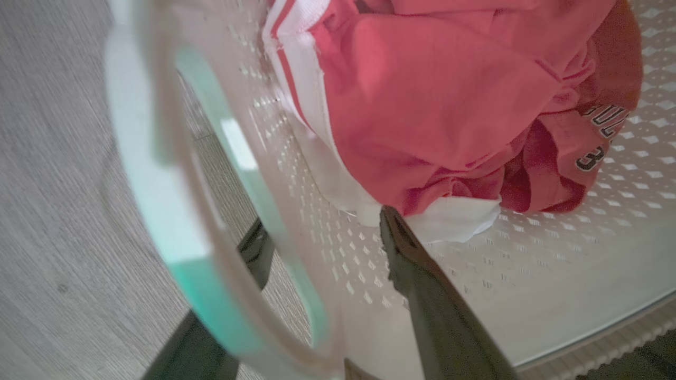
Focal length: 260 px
[request] From where this photo was taken, how far away is point (69, 41)? In m, please. Number only.
[reply] 0.174
[request] I want to know how far point (126, 250) is from the camera. In m, please. Number only.
[reply] 0.229
[request] distance camera point (78, 103)
In m, please. Number only.
[reply] 0.187
[request] For this image, is the camera closer to point (174, 296) or not, when compared with point (76, 45)? True or false?
[reply] false
[request] Estimate depth: point (87, 361). In m, please. Number only.
[reply] 0.262
[request] What's the spatial distance between point (87, 361) and point (174, 296)? In m, please. Number only.
[reply] 0.139
[request] Between point (126, 250) and point (69, 41), how far is it? In m, please. Number only.
[reply] 0.172
[request] Straight-line distance, point (128, 322) to point (76, 45)? In m, please. Number only.
[reply] 0.255
